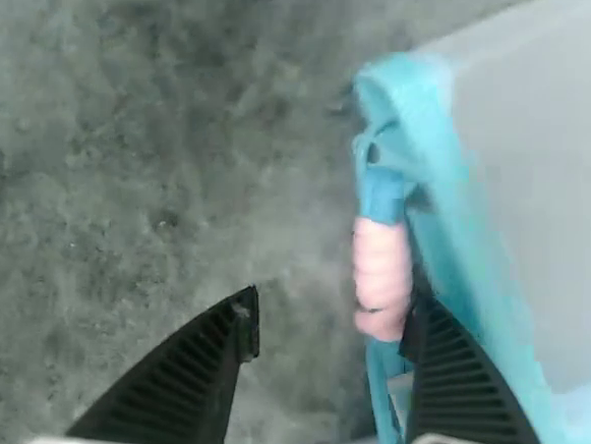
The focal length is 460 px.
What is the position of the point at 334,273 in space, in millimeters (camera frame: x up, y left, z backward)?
(-15, -11, -135)

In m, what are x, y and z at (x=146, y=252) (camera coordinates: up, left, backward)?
(-0.008, 0.041, -0.128)

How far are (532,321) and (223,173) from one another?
108 millimetres

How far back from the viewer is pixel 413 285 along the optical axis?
0.134 metres

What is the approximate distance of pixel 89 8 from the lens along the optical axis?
0.374ft

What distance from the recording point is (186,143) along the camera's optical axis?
0.123 m

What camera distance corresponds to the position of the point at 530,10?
12.6 cm

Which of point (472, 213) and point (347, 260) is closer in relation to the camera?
point (472, 213)

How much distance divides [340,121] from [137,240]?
64mm

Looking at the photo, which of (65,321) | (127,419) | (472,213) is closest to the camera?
(127,419)

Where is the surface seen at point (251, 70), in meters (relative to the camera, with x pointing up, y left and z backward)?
(0.039, 0.011, -0.121)

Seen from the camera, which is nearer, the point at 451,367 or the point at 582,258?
the point at 451,367

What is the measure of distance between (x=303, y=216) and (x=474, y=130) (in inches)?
2.14

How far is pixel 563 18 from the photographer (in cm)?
12.8

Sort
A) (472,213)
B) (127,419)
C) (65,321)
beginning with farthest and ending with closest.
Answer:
(65,321), (472,213), (127,419)

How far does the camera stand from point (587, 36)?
13.0 centimetres

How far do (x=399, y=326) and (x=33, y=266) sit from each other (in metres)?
0.102

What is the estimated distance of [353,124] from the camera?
126 mm

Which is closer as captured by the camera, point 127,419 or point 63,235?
point 127,419

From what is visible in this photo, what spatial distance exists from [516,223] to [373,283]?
0.163 feet

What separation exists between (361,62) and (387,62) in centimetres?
1.2

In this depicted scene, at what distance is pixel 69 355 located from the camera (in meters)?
0.132

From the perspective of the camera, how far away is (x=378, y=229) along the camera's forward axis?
0.123 metres
